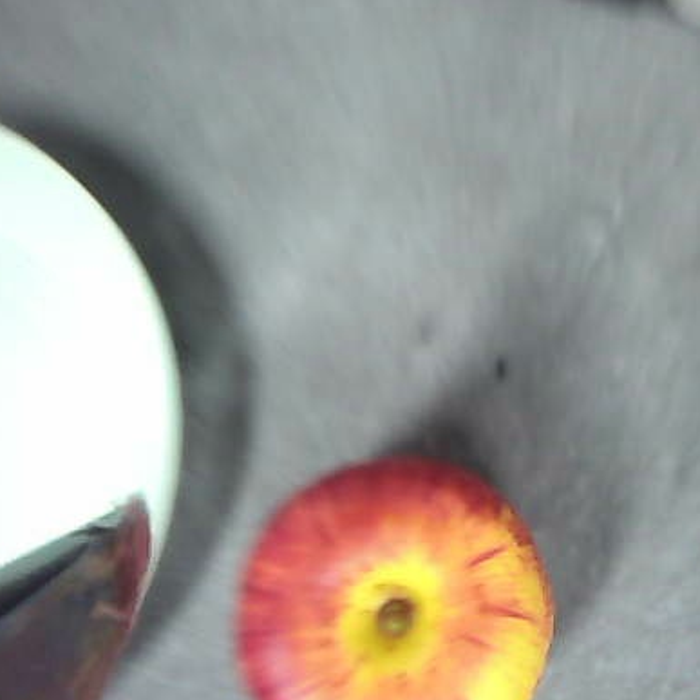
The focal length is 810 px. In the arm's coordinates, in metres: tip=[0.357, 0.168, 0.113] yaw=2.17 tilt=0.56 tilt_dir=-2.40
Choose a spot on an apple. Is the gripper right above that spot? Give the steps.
Apple: pixel (395, 614)
Spot straight below the gripper: (449, 522)
Offset right in the picture ≈ -0.011 m
Offset up in the picture ≈ -0.019 m
Picture right, in the arm's axes = (cos(yaw), sin(yaw)) = (cos(2.17), sin(2.17)) = (-0.564, 0.826)
Picture up, in the arm's axes = (-sin(yaw), cos(yaw)) = (-0.826, -0.564)
Move = offset right × picture right + offset up × picture up = -0.011 × (-0.564, 0.826) + (-0.019) × (-0.826, -0.564) = (0.022, 0.002) m
New position = tip + move = (0.357, 0.168) + (0.022, 0.002) = (0.379, 0.170) m
Distance to move = √(0.022² + 0.002²) = 0.022 m
Lined up (within 0.02 m)? 0.022 ≥ 0.02, so no
